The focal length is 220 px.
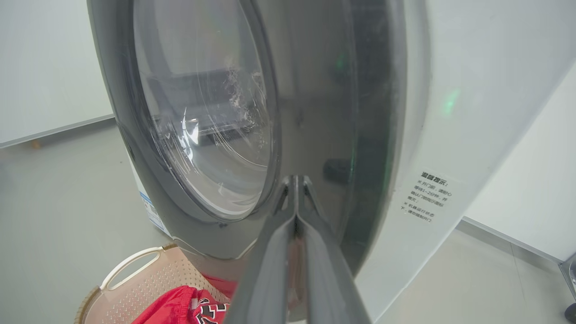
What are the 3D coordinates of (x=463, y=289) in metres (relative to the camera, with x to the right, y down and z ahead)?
(0.492, 0.312, 0.592)

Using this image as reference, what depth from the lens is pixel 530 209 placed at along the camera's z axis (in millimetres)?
649

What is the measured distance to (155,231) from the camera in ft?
2.173

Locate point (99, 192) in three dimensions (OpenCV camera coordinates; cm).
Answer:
(-67.7, 5.1, 77.5)

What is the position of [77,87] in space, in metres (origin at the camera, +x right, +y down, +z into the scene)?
(-0.827, -0.358, 0.833)

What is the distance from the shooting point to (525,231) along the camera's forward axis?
0.682 m

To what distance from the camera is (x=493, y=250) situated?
0.718 m

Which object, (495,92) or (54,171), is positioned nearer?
(495,92)

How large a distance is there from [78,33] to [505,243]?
5.613 feet

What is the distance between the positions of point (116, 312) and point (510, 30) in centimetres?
56.6

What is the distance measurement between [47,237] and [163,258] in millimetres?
481

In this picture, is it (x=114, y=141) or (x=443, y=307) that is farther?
(x=114, y=141)

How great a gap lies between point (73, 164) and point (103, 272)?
2.025 ft

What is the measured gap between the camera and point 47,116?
802mm

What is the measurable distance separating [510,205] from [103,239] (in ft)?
4.114

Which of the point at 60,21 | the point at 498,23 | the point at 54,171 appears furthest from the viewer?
the point at 54,171

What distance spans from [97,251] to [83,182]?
0.379m

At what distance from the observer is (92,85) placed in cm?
88.4

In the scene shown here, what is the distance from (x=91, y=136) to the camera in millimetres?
1089

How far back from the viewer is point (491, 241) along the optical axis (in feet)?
2.477

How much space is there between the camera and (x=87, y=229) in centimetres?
63.8

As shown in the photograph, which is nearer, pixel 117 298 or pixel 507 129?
pixel 507 129

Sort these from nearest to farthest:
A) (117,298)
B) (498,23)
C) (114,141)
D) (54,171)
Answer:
(498,23), (117,298), (54,171), (114,141)
